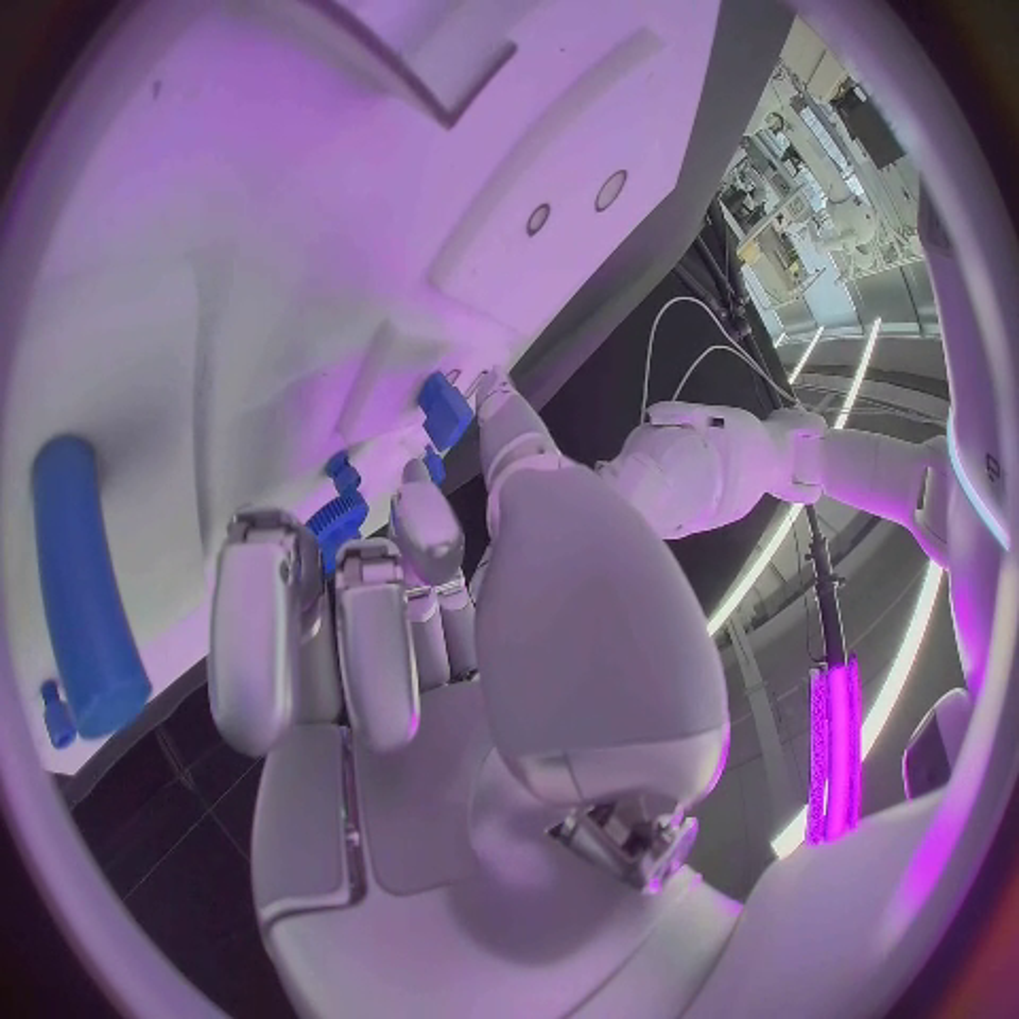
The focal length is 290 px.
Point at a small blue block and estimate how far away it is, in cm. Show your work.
Pixel: (446, 415)
Endpoints: (425, 426), (458, 393)
Span in pixels = √((458 - 425)² + (426 - 393)²) = 47 px
Real span ≈ 2.1 cm
Distance = focal length × real span / span in pixels = 290 × 2.1 / 47 = 13.0 cm
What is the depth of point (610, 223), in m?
0.132
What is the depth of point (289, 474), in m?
0.106
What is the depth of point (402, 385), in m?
0.121
